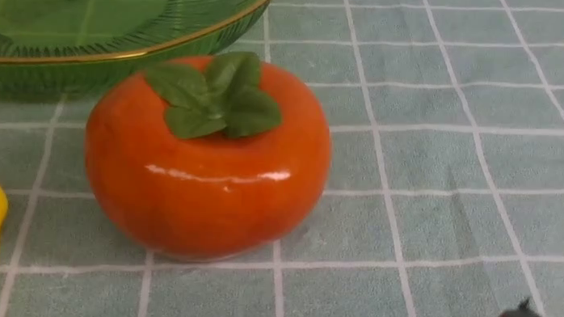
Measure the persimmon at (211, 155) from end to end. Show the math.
Physical size ≈ 8.6 cm
Edge pixels: (90, 186), (327, 127)
Size in pixels = √((327 − 90)² + (186 − 127)²) = 244 px
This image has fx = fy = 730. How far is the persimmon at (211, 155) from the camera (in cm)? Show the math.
Distance = focal length × physical size / size in pixels = 730 × 8.6 / 244 = 25.7 cm
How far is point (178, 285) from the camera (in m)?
0.27
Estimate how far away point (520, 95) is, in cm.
37.1
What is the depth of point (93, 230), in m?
0.28
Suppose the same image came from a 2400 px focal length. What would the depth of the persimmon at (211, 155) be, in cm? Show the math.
Distance = focal length × physical size / size in pixels = 2400 × 8.6 / 244 = 84.6 cm
